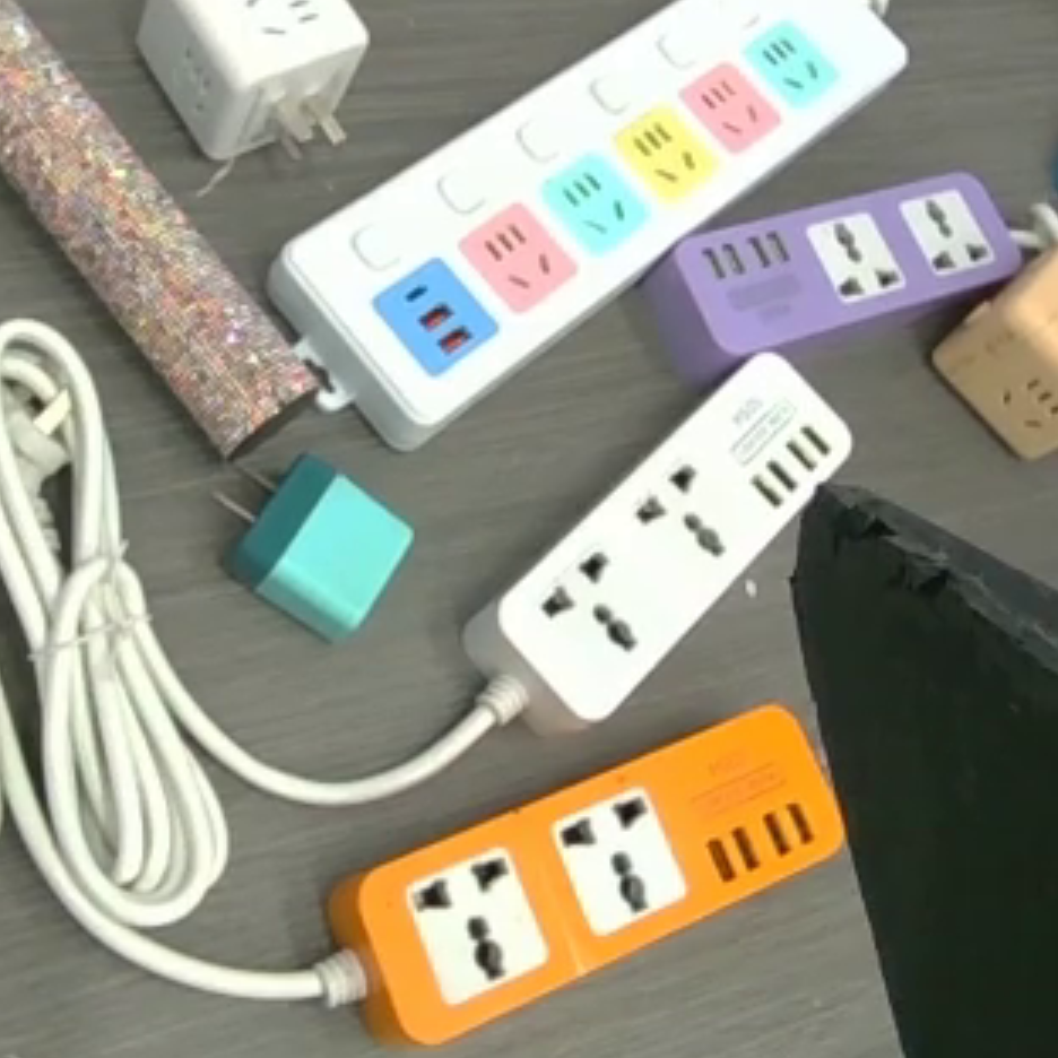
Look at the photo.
| breadth of the teal plug at pixel (320, 547) (centimeters) | 4.4 |
| distance the teal plug at pixel (320, 547) to the small white two-pin plug at pixel (252, 32) (centimeters) | 17.1 |
